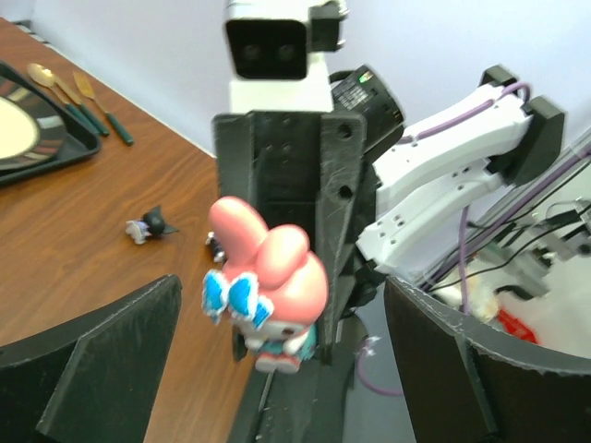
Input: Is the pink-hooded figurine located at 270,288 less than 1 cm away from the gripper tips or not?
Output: no
